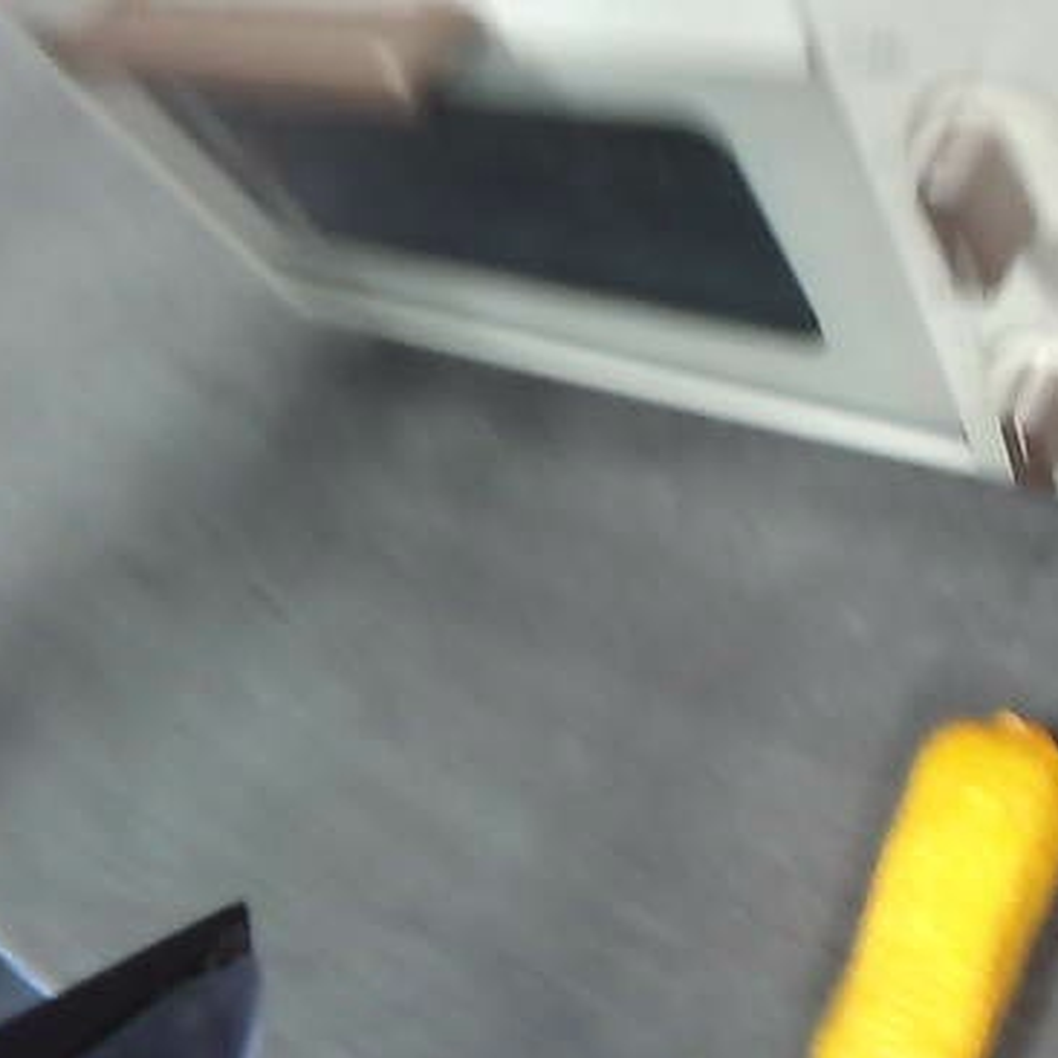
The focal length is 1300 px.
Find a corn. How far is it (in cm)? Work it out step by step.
Pixel: (990, 816)
Edge pixels: (855, 957), (1004, 1012)
Span in the image = sqrt((1004 - 855)**2 + (1012 - 957)**2) = 159 px
Real span ~ 3.8 cm
Distance from the camera = focal length * real span / span in the image = 1300 * 3.8 / 159 = 31.1 cm
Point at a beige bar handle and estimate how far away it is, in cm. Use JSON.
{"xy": [380, 59], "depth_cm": 27.1}
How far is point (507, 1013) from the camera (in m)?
0.38
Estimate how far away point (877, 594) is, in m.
0.39
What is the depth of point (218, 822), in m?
0.45
